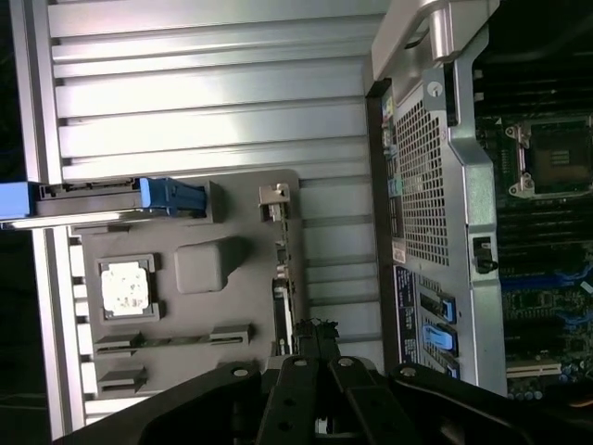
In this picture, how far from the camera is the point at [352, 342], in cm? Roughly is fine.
37 centimetres
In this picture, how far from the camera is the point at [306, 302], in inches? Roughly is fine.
14 inches
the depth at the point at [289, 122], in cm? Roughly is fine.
36 centimetres
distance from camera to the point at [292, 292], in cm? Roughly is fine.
30 centimetres
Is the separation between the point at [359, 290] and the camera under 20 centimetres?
no
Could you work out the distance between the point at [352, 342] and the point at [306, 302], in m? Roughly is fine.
0.06 metres
